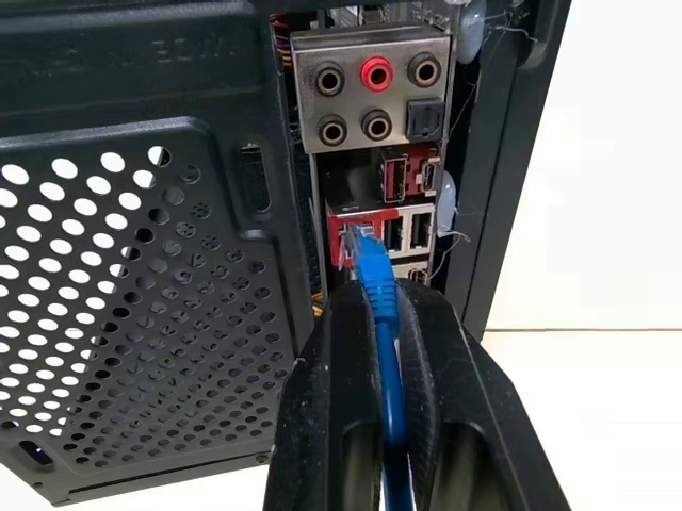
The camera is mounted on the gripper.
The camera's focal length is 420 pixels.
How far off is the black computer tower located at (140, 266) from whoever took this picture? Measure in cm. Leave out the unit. 12.0
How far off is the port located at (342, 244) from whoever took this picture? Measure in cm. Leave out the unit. 13.2
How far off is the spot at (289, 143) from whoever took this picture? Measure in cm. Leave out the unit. 10.7
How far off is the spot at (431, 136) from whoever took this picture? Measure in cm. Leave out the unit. 11.6
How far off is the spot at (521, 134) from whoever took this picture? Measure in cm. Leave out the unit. 12.1
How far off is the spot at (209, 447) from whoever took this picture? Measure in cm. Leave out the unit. 18.2
